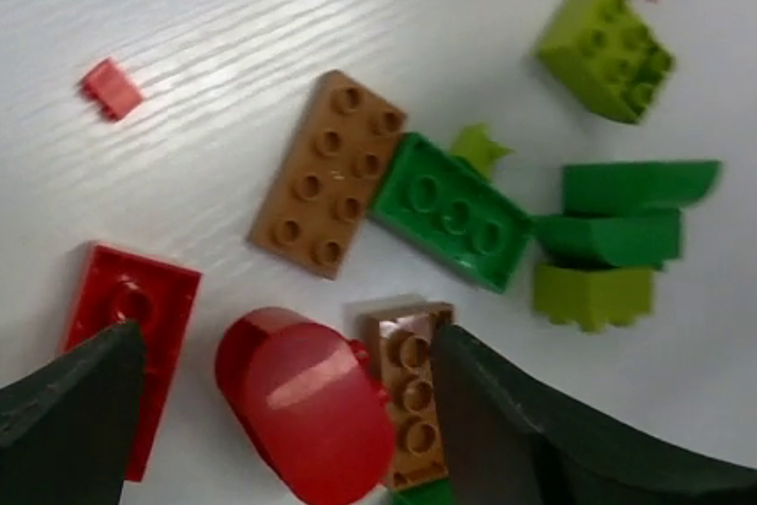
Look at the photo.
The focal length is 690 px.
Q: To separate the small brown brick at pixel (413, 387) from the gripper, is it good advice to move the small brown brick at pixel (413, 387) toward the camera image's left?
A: no
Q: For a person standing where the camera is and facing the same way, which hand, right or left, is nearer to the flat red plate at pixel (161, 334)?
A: left
